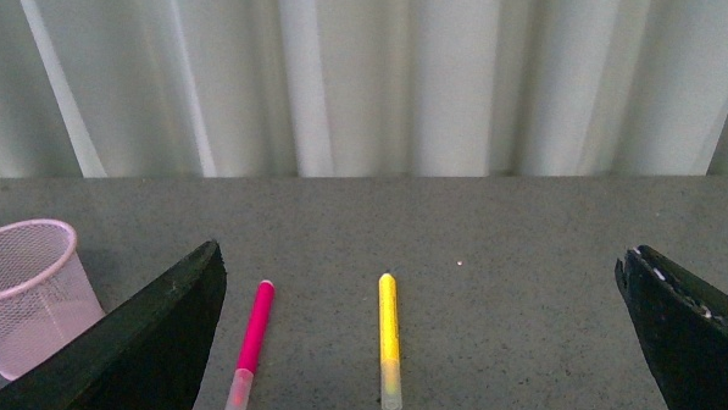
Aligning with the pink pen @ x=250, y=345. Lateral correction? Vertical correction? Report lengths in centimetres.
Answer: Just 11.3 centimeters left and 27.1 centimeters down.
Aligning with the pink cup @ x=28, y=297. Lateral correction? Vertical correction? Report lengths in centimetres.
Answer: Just 25.3 centimeters left and 19.0 centimeters down.
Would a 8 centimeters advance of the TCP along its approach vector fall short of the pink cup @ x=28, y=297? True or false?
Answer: True.
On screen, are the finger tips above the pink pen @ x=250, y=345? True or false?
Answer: True.
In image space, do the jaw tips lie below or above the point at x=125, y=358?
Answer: The jaw tips appear above the point at x=125, y=358 in the photo.
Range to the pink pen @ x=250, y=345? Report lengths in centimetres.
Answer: 39.9 centimeters, roughly.
